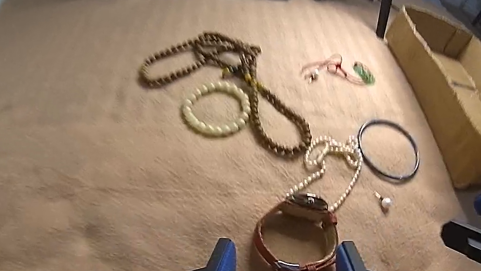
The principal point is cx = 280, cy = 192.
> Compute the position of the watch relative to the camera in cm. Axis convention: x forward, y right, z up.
(20.2, 2.0, -2.4)
